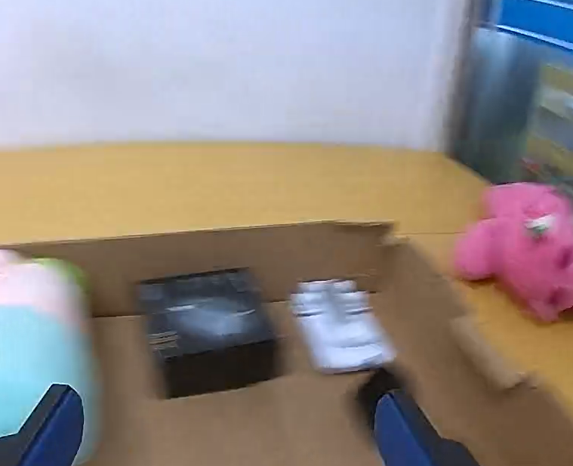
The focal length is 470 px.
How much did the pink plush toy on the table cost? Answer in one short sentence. I can't tell the toy's price from this photo.
Can you tell how much farther the camera is from the surface at <271, 220> than from the surface at <35, 298>, in centimeters? about 36.1 cm
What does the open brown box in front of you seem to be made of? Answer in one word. Cardboard
Please report the distance between the lens and the surface at <186, 233>. [centimeters] about 40.9 cm
Is the camera closer to the surface at <264, 192> than to the carton at <211, 331>? Answer yes or no. no
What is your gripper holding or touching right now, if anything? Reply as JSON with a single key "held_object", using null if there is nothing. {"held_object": null}
